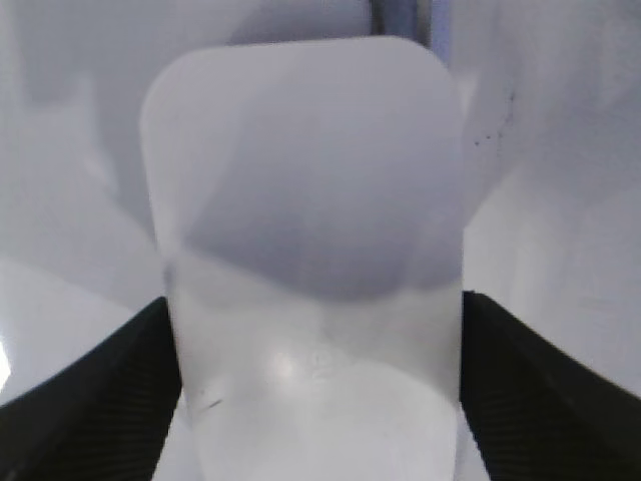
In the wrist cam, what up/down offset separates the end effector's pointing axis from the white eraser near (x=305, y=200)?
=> The white eraser near (x=305, y=200) is 1.4 inches up.
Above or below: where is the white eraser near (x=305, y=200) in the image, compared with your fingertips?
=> In the image, the white eraser near (x=305, y=200) is above the fingertips.
